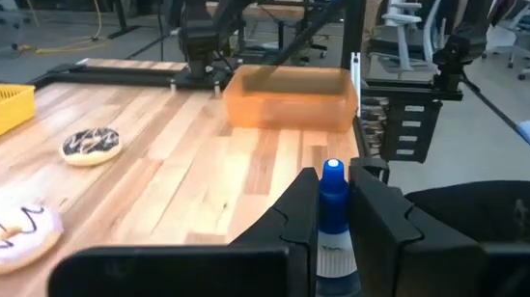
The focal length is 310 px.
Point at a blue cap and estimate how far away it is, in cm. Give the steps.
Position in the image: (333, 185)
Edges: (334, 159), (334, 233)
Apparent size = 233 − 159 = 74 px
True size ≈ 2.3 cm
Depth = focal length × true size ÷ apparent size = 310 × 2.3 ÷ 74 = 9.6 cm
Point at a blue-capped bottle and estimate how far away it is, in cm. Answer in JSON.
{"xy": [337, 271], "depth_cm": 9.7}
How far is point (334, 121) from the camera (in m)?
0.600
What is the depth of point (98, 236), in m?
0.368
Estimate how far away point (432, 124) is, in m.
0.792
